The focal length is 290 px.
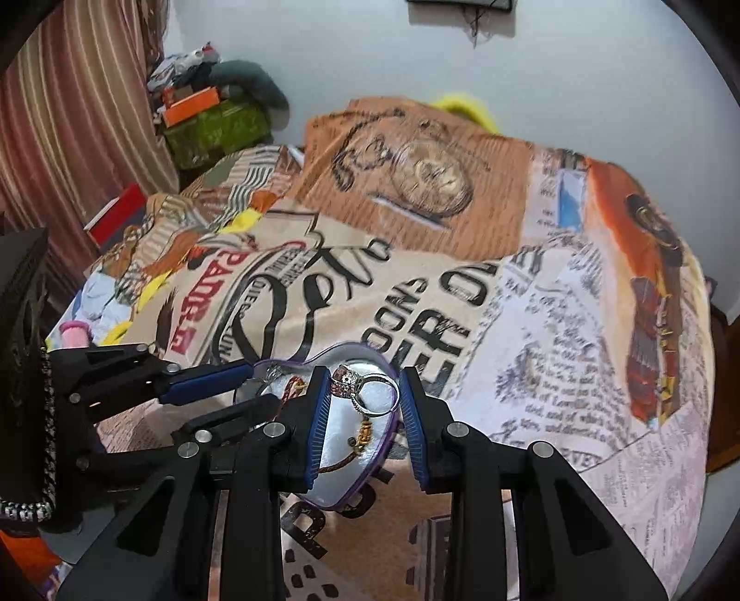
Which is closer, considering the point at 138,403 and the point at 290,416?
the point at 290,416

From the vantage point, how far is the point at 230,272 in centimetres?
24.3

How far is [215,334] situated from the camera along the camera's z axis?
0.213 metres

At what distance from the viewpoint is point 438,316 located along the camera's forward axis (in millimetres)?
207

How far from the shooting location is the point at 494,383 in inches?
6.86

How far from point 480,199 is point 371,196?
169 mm

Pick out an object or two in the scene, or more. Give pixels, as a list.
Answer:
- pinkish stone [344,380]

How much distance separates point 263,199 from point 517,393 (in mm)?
760

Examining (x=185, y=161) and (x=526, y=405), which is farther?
(x=185, y=161)

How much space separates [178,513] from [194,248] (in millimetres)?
306

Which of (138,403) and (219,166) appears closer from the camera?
(138,403)

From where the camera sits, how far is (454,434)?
75 millimetres

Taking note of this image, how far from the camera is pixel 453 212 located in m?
0.380

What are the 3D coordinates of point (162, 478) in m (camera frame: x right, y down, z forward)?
(-0.052, 0.046, 0.052)

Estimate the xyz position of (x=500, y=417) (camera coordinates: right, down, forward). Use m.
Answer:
(0.091, 0.072, 0.159)

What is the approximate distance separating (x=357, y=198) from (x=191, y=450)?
0.372m

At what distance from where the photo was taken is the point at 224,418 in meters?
0.115

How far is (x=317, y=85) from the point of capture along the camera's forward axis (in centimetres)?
108.0
